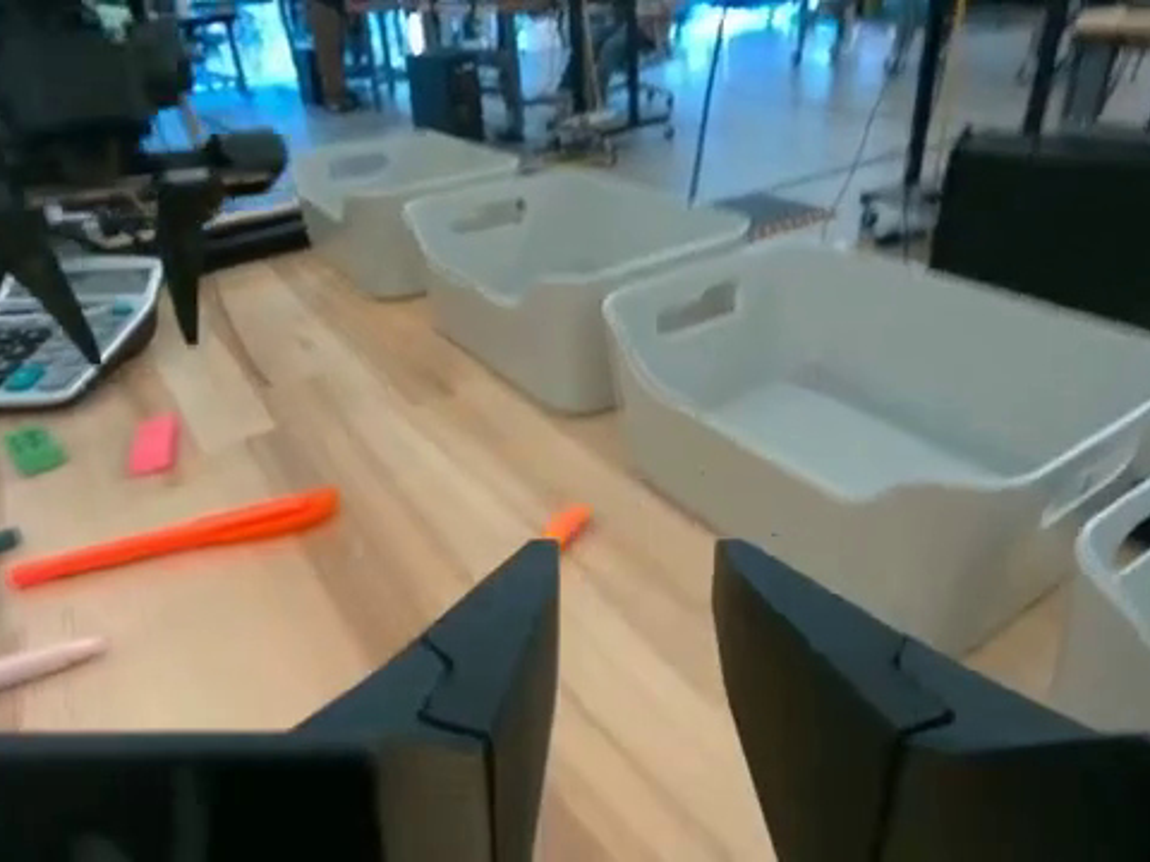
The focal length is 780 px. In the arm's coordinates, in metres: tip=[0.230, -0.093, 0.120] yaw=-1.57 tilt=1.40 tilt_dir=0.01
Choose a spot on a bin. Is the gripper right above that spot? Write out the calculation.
Bin: at (885, 415)
Where the gripper would land: below the image
Error right in the image ≈ 0.138 m
Error up in the image ≈ 0.259 m
Image right, in the arm's axes = (cos(yaw), sin(yaw)) = (cos(-1.57), sin(-1.57)) = (0.001, -1.000)
Image up, in the arm's axes = (-sin(yaw), cos(yaw)) = (1.000, 0.001)
Move = error right * image right + error up * image up = 0.138 * (0.001, -1.000) + 0.259 * (1.000, 0.001) = (0.259, -0.138) m
New position = tip + move = (0.230, -0.093) + (0.259, -0.138) = (0.489, -0.231) m
Length of the move = sqrt(0.259^2 + (-0.138)^2) = 0.293 m
Lined up (within 0.02 m)? 0.293 >= 0.02, so no
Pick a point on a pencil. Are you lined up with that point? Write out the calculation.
Pencil: at (17, 669)
Where the gripper would land: below the image
Error right in the image ≈ -0.224 m
Error up in the image ≈ 0.114 m
Image right, in the arm's axes = (cos(yaw), sin(yaw)) = (cos(-1.57), sin(-1.57)) = (0.001, -1.000)
Image up, in the arm's axes = (-sin(yaw), cos(yaw)) = (1.000, 0.001)
Move = error right * image right + error up * image up = -0.224 * (0.001, -1.000) + 0.114 * (1.000, 0.001) = (0.114, 0.224) m
New position = tip + move = (0.230, -0.093) + (0.114, 0.224) = (0.344, 0.131) m
Length of the move = sqrt(0.114^2 + 0.224^2) = 0.251 m
Lined up (within 0.02 m)? 0.251 >= 0.02, so no
